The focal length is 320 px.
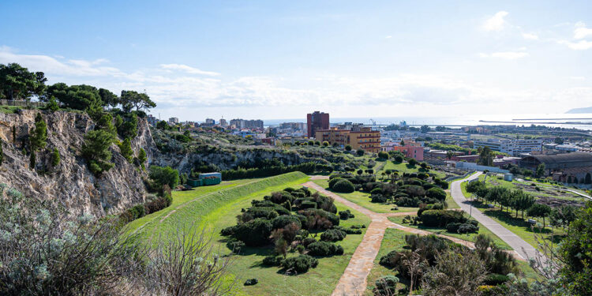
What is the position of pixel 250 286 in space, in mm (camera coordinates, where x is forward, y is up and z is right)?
(18312, -7969, -2618)

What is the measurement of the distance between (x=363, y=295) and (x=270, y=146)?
62659mm

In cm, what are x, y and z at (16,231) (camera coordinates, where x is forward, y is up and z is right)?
(832, -219, -733)

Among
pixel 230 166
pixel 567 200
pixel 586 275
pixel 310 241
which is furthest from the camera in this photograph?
pixel 230 166

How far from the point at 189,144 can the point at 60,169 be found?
33088 mm

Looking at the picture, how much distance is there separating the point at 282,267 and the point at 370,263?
6.12m

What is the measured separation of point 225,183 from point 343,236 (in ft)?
97.2

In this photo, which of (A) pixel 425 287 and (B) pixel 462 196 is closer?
(A) pixel 425 287

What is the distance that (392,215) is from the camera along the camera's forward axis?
36906 millimetres

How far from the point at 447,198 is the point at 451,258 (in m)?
38.0

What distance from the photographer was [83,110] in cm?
4278

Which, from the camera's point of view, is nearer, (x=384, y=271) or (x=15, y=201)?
(x=15, y=201)

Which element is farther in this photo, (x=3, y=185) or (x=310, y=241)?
(x=310, y=241)

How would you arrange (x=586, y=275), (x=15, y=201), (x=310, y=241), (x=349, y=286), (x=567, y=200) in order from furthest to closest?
(x=567, y=200), (x=310, y=241), (x=349, y=286), (x=15, y=201), (x=586, y=275)

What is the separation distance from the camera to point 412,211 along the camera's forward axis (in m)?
38.7

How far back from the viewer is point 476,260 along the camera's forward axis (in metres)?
12.4

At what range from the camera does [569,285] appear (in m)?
8.88

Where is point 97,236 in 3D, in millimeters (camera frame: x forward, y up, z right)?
(9086, -2530, -5682)

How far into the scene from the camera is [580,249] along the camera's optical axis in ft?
31.6

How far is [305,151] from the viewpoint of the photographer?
238ft

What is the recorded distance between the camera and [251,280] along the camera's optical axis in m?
18.7

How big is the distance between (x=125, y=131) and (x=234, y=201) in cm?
1998

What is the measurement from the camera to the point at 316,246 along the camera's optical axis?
24.2 metres
